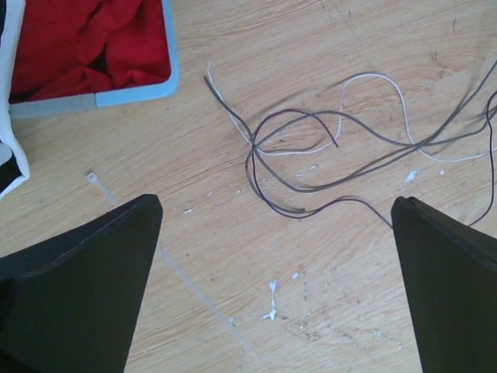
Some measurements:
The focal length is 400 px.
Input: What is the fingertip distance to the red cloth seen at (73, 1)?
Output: 292 millimeters.
